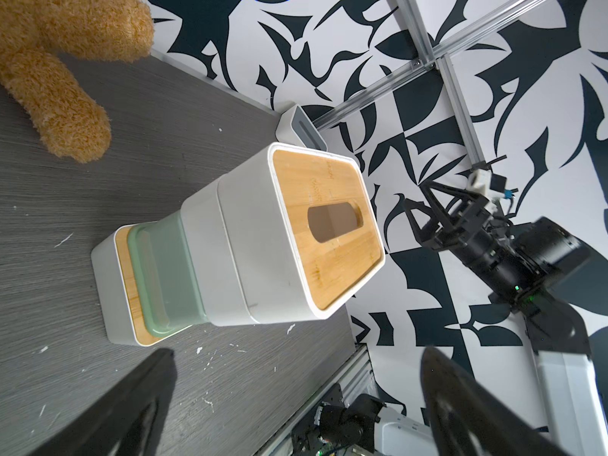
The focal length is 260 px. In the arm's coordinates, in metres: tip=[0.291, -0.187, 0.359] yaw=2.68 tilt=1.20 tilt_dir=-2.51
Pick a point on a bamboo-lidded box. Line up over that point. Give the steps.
Bamboo-lidded box: pixel (268, 249)
Spot straight below the gripper: (61, 368)
Gap right in the image ≈ 0.035 m
Gap up in the image ≈ 0.067 m
Image right, in the arm's axes = (cos(yaw), sin(yaw)) = (cos(2.68), sin(2.68)) = (-0.895, 0.445)
Image up, in the arm's axes = (-sin(yaw), cos(yaw)) = (-0.445, -0.895)
Move = gap right × image right + gap up × image up = 0.035 × (-0.895, 0.445) + 0.067 × (-0.445, -0.895) = (-0.061, -0.044) m
New position = tip + move = (0.291, -0.187) + (-0.061, -0.044) = (0.230, -0.231) m
Distance to move = √((-0.061)² + (-0.044)²) = 0.075 m
Lined up before the move (within 0.02 m)? 0.075 ≥ 0.02, so no
